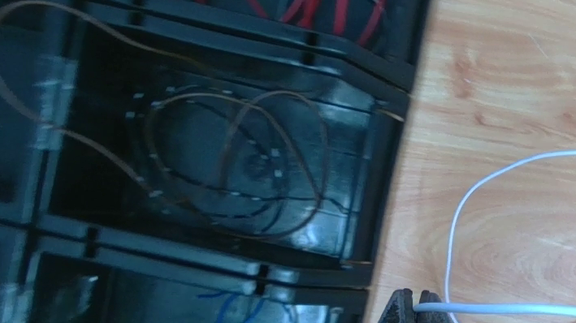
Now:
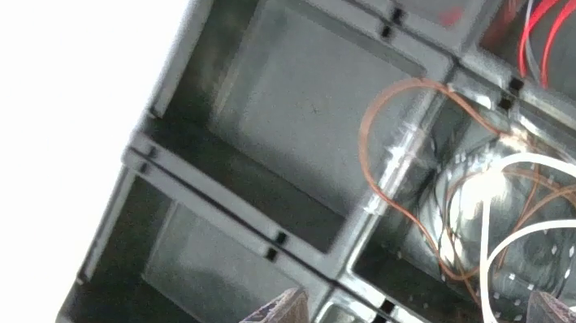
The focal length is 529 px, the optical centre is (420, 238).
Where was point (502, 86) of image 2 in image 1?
[128, 2]
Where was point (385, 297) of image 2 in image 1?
[88, 225]
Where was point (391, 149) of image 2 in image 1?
[42, 84]
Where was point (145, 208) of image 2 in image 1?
out of view
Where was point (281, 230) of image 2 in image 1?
out of view
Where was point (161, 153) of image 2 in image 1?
out of view
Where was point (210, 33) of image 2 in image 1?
out of view
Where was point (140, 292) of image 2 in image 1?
out of view
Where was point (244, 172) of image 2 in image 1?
out of view
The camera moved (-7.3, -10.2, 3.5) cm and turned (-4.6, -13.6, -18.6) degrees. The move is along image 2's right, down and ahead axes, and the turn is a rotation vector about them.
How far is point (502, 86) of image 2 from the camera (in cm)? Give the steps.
Same point in image 1: (128, 2)
Lens distortion: small
With the camera's turn undone = (128, 2) rotated by (4.6, 13.6, 18.6) degrees = (355, -89)
Parallax in y = -89 - 86 = -175 px
Pixels from centre = -89 - 238 = -327 px
Depth = (focal length * move down - pixels from centre * move ahead) / parallax = (529 * (-10.2) - (-327) * 3.5) / (-175) = (-5395.8 - (-1144.5)) / (-175) = -4251.3 / (-175) = 24.3 cm
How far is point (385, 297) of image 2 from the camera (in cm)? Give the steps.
Same point in image 1: (88, 225)
Lens distortion: small
With the camera's turn undone = (88, 225) rotated by (4.6, 13.6, 18.6) degrees = (263, 110)
Parallax in y = 110 - 297 = -187 px
Pixels from centre = 110 - 238 = -128 px
Depth = (focal length * move down - pixels from centre * move ahead) / parallax = (529 * (-10.2) - (-128) * 3.5) / (-187) = (-5395.8 - (-448)) / (-187) = -4947.8 / (-187) = 26.5 cm
